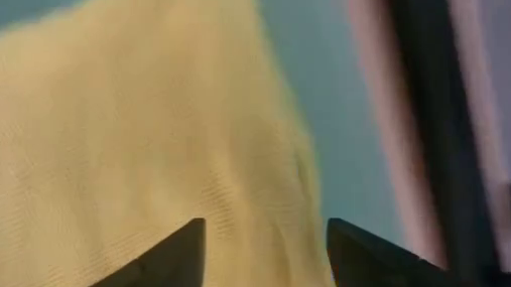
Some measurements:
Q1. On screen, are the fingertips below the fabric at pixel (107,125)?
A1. Yes.

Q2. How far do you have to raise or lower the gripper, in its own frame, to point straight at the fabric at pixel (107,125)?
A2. It's 1.1 in up.

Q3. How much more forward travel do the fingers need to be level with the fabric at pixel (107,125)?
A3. Still 1.4 in.

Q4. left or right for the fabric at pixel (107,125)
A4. The fabric at pixel (107,125)? left.

